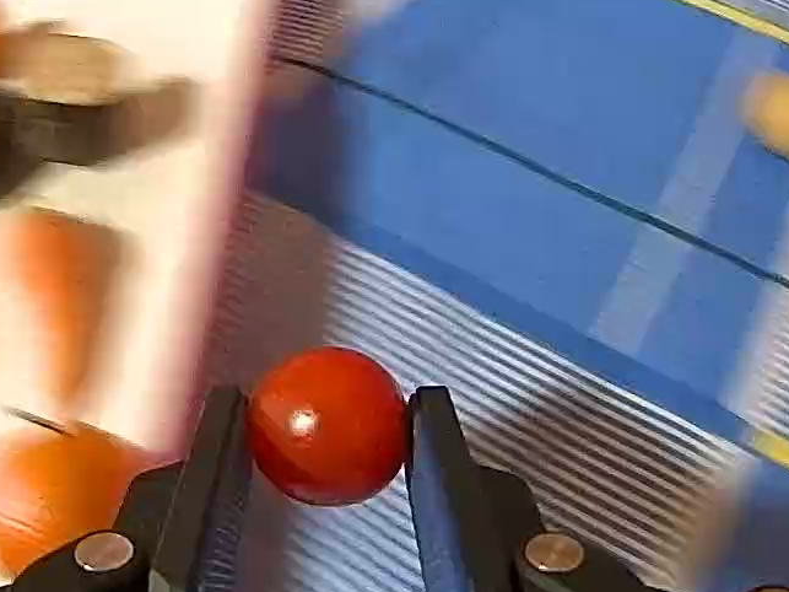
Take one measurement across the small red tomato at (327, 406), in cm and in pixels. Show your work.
Physical size ≈ 2.6 cm
Edge pixels: (327, 346), (327, 506)
Apparent size = 506 − 346 = 160 px
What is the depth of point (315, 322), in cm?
19.3
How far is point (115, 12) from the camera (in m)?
0.303
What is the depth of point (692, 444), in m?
0.156
